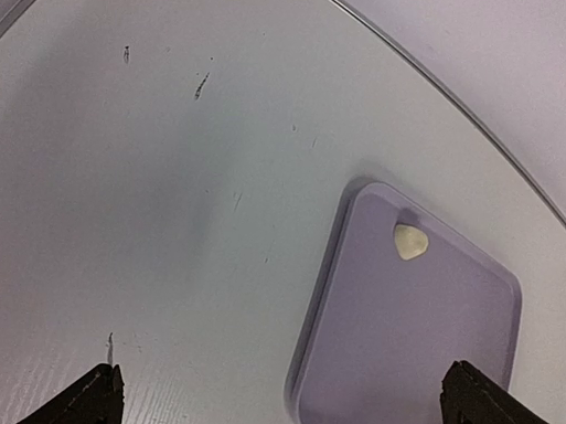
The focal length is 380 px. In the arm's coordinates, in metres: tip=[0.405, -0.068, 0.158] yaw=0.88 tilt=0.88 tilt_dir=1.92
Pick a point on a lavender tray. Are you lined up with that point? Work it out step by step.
Lavender tray: pixel (404, 381)
Going straight down, the gripper lands at: (158, 339)
Offset right in the picture ≈ 0.213 m
Offset up in the picture ≈ -0.050 m
Picture right, in the arm's axes = (cos(yaw), sin(yaw)) = (cos(0.88), sin(0.88)) = (0.637, 0.771)
Picture up, in the arm's axes = (-sin(yaw), cos(yaw)) = (-0.771, 0.637)
Move = offset right × picture right + offset up × picture up = 0.213 × (0.637, 0.771) + (-0.050) × (-0.771, 0.637) = (0.174, 0.132) m
Goal = tip + move = (0.405, -0.068) + (0.174, 0.132) = (0.579, 0.064) m
Length of the move = √(0.174² + 0.132²) = 0.218 m
Lined up (within 0.02 m)? 0.218 ≥ 0.02, so no
